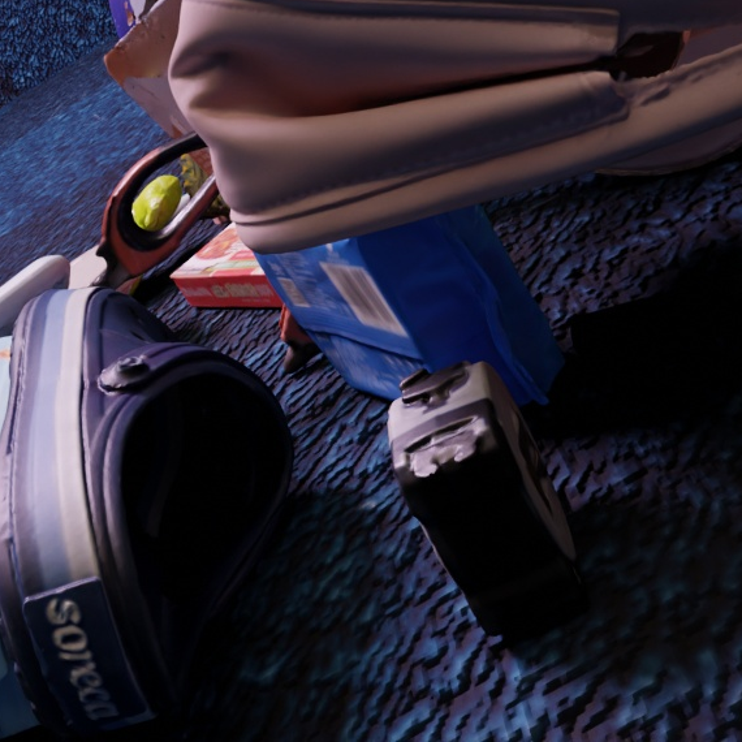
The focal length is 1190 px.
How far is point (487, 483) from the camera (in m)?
0.325
